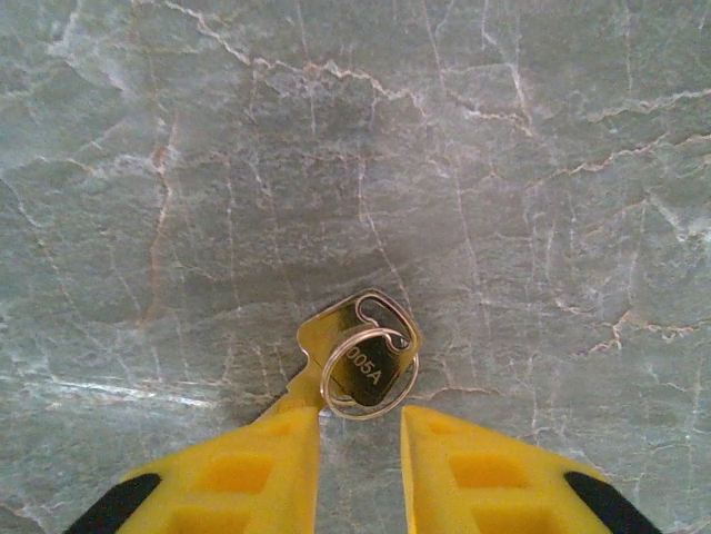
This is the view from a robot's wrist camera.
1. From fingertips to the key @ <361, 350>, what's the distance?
1.7 cm.
